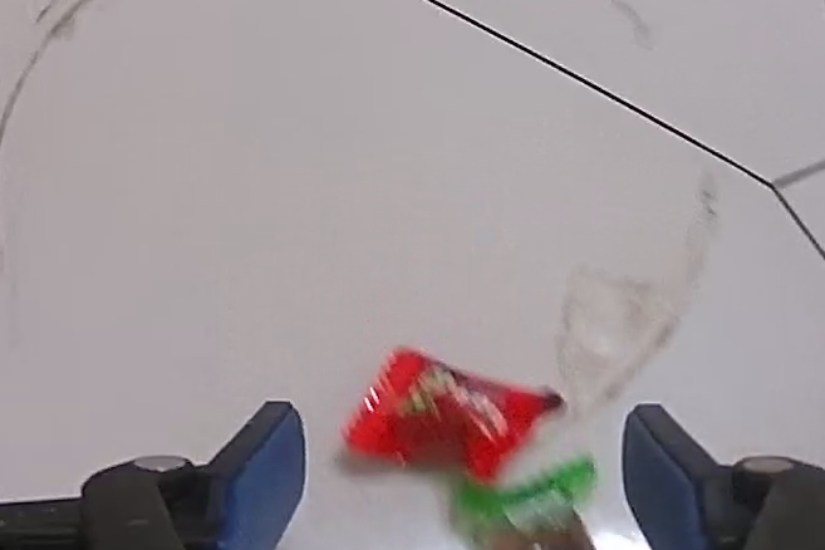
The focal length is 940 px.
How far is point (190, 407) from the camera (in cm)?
21.0
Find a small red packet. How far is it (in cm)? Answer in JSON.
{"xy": [425, 411], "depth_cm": 19.8}
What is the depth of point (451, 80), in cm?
28.3
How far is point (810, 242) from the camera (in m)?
0.260
